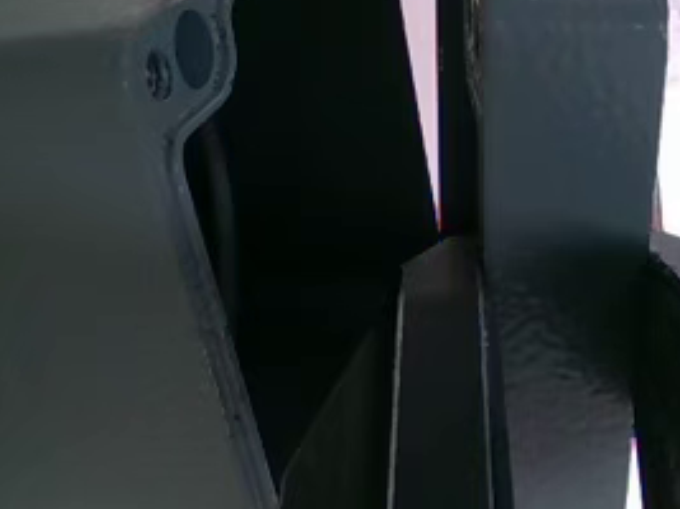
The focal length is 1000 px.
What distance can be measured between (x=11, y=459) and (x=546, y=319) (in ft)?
0.198

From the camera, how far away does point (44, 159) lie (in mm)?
91

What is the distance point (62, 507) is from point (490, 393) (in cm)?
6.1

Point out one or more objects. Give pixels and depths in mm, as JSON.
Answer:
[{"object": "lid", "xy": [548, 80], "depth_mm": 83}]

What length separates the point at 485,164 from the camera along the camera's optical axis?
0.086 metres

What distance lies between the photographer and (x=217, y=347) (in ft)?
0.314

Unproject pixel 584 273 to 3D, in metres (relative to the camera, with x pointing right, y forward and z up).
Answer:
(0.022, 0.089, -0.002)

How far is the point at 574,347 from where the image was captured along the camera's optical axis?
0.301 feet

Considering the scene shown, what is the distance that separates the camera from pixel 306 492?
2.65 inches

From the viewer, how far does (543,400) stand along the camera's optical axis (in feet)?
0.311

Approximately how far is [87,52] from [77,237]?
18mm

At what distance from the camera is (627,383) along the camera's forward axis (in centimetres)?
9.3

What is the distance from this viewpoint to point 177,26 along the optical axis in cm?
9.0

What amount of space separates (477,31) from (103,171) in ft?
0.114

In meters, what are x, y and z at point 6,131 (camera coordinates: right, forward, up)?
(-0.030, 0.090, 0.011)
